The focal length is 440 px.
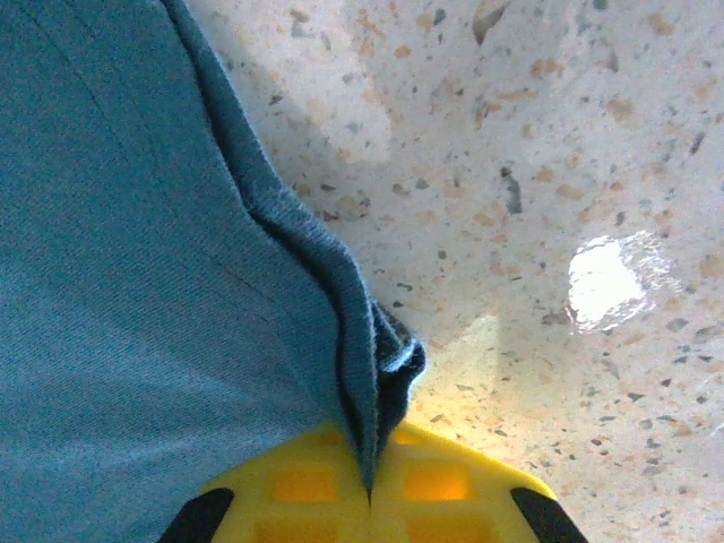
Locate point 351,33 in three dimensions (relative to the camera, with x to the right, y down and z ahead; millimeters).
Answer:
(-2, -35, 63)

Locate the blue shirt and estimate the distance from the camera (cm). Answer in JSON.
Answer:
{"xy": [136, 283], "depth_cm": 8.7}

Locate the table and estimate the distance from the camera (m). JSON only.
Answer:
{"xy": [542, 136], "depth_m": 0.065}

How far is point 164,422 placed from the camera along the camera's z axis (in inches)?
4.11

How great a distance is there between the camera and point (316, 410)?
0.093m

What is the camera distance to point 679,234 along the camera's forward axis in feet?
0.226

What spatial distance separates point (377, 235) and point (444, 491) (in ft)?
0.144

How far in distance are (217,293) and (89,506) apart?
0.091 m

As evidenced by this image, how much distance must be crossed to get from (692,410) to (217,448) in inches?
3.99

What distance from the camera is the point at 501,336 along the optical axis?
3.24 inches

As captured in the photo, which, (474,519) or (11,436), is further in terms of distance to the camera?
(11,436)

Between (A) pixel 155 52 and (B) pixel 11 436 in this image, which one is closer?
(A) pixel 155 52

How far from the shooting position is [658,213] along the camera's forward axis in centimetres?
6.8

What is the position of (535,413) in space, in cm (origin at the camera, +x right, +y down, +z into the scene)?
(3.5, 2.8, 8.9)

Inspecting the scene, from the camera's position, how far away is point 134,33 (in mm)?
66

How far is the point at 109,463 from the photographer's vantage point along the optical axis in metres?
0.115

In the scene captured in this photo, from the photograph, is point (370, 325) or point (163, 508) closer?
point (370, 325)

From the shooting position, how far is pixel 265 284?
8.1 cm

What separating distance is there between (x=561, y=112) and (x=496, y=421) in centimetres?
6.1
